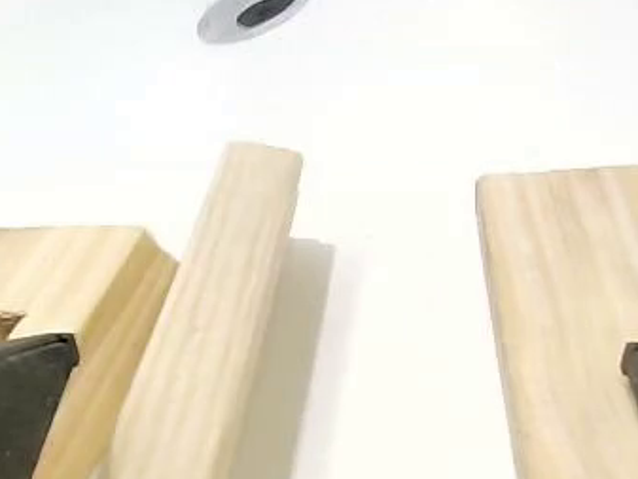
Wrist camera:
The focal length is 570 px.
Can you tell how far the point at <415, 269> is from the camera? Estimated at 0.144 metres.
How far are the point at <544, 112> and the point at <466, 466> from each other? The distance is about 0.113 metres.
How far is the point at <561, 394> from where the picture was taken? It's 0.096 metres away.
Which sits closer to the camera, the point at <544, 112> or the point at <610, 370>, in this frame? The point at <610, 370> is nearer.
